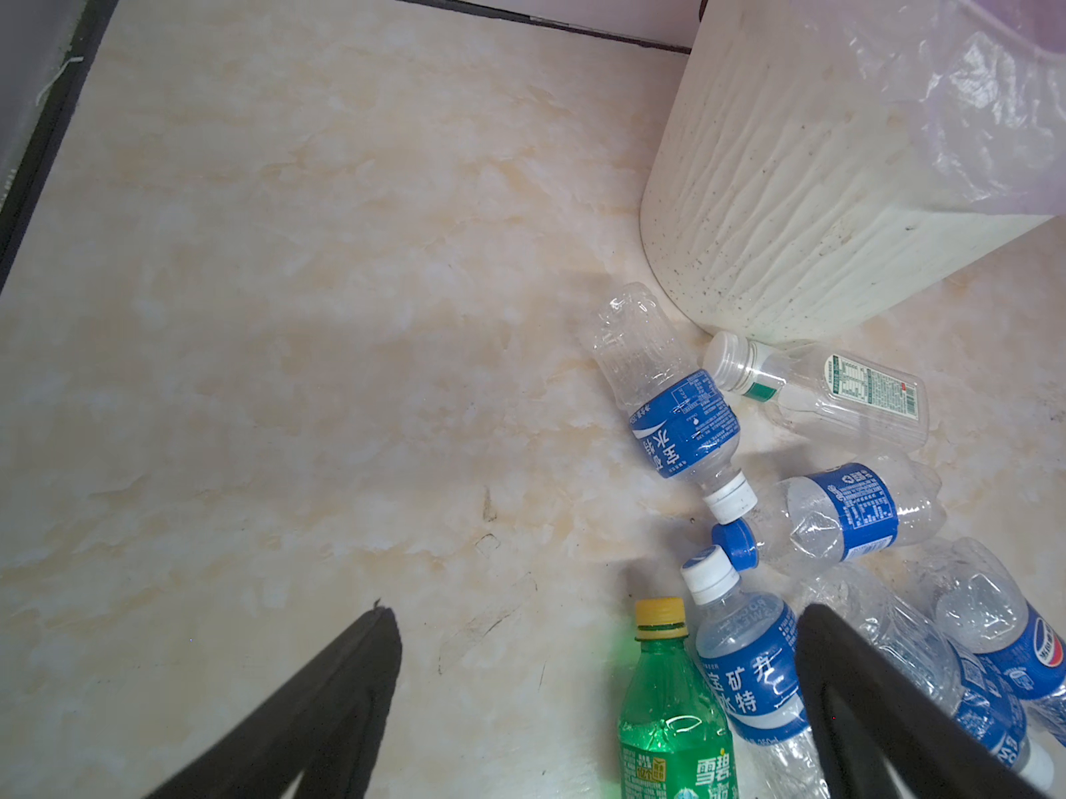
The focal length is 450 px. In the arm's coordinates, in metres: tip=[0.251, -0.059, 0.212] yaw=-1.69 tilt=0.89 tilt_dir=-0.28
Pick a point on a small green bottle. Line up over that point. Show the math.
Small green bottle: pixel (673, 725)
Going straight down, the gripper lands at: (524, 607)
Offset right in the image ≈ 0.076 m
Offset up in the image ≈ -0.051 m
Image right, in the arm's axes = (cos(yaw), sin(yaw)) = (cos(-1.69), sin(-1.69)) = (-0.119, -0.993)
Image up, in the arm's axes = (-sin(yaw), cos(yaw)) = (0.993, -0.119)
Move = offset right × image right + offset up × image up = 0.076 × (-0.119, -0.993) + (-0.051) × (0.993, -0.119) = (-0.060, -0.069) m
Target = tip + move = (0.251, -0.059) + (-0.060, -0.069) = (0.191, -0.128) m
Distance to move = √((-0.060)² + (-0.069)²) = 0.091 m
Lined up before the move (within 0.02 m)? 0.091 ≥ 0.02, so no
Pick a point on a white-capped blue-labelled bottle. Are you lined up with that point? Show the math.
White-capped blue-labelled bottle: pixel (686, 431)
Going straight down, the gripper lands at: (524, 607)
Offset right in the image ≈ 0.092 m
Offset up in the image ≈ 0.094 m
Image right, in the arm's axes = (cos(yaw), sin(yaw)) = (cos(-1.69), sin(-1.69)) = (-0.119, -0.993)
Image up, in the arm's axes = (-sin(yaw), cos(yaw)) = (0.993, -0.119)
Move = offset right × image right + offset up × image up = 0.092 × (-0.119, -0.993) + 0.094 × (0.993, -0.119) = (0.082, -0.103) m
Target = tip + move = (0.251, -0.059) + (0.082, -0.103) = (0.333, -0.162) m
Distance to move = √(0.082² + (-0.103)²) = 0.132 m
Lined up (within 0.02 m)? 0.132 ≥ 0.02, so no
